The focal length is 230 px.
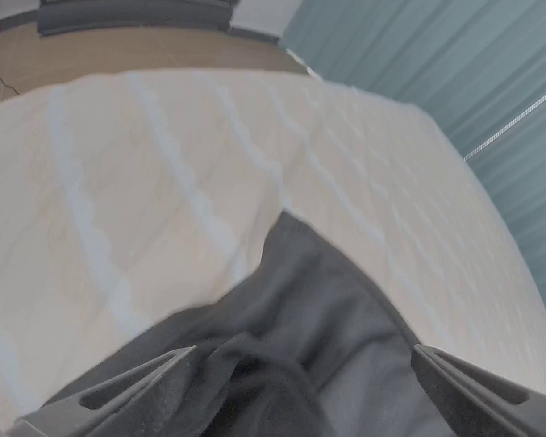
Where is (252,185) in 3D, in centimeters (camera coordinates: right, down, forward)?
(-1.7, -2.9, 19.9)

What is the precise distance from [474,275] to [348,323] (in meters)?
0.342

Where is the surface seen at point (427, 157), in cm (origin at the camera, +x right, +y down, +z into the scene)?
(39.3, -16.6, 51.1)

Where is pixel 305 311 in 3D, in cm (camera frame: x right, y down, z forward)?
(2.1, 6.2, 14.6)

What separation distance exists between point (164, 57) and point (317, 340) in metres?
1.359

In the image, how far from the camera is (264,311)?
133mm

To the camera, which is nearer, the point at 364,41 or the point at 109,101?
the point at 109,101

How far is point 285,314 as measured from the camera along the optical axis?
0.457 ft

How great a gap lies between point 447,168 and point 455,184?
70 millimetres

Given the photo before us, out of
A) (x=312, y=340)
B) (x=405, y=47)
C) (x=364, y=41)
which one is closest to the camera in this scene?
(x=312, y=340)

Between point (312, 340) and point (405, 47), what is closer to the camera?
point (312, 340)

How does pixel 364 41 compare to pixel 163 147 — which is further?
pixel 364 41

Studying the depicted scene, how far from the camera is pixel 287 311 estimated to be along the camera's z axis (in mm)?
141

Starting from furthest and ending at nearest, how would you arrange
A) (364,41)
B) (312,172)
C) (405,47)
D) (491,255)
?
(364,41) > (405,47) > (491,255) > (312,172)

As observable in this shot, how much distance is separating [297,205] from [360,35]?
1711mm

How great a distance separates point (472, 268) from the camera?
32.2 cm

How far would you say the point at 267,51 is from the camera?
62.05 inches

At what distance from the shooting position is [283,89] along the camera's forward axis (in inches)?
12.08

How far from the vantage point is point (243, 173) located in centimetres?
20.0

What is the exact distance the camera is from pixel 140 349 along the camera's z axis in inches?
4.06

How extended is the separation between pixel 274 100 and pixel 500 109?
1393 mm

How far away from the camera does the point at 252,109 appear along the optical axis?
25.0 cm

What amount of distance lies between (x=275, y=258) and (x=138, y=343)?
0.102m
